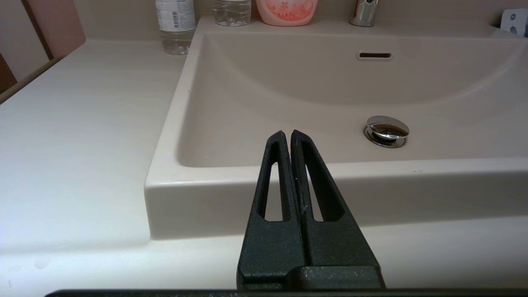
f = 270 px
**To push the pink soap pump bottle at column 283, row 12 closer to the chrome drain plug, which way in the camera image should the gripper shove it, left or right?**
right

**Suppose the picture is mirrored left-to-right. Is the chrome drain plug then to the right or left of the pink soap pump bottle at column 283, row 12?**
left

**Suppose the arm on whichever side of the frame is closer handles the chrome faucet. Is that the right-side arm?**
yes

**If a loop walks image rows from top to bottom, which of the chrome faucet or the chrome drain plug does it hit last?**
the chrome drain plug

